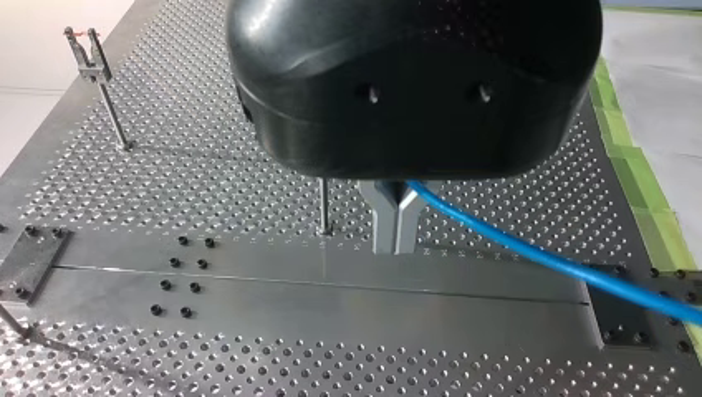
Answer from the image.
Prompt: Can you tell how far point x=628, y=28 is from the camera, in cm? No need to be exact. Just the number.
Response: 94

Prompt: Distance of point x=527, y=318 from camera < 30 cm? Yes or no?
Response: No.

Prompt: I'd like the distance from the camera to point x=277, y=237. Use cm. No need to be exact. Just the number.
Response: 58

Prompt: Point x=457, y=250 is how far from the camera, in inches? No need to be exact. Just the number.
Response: 23

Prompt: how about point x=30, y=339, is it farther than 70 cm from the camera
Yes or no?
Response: No.

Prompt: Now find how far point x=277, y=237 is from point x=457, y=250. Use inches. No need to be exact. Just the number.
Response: 8

